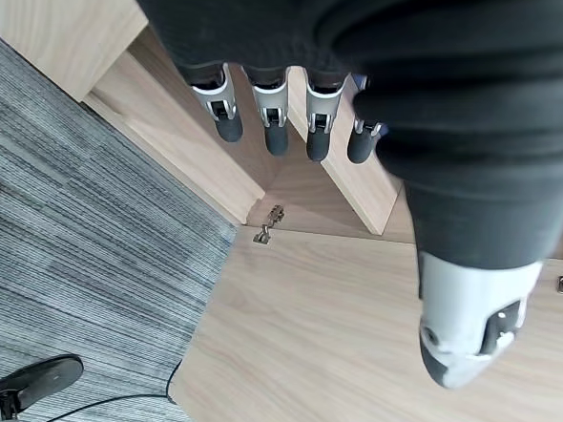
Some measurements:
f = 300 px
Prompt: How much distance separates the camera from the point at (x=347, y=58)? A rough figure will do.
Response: 62 millimetres

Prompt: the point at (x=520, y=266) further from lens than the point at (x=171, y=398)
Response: nope

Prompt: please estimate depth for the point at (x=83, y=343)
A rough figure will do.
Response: 581 millimetres

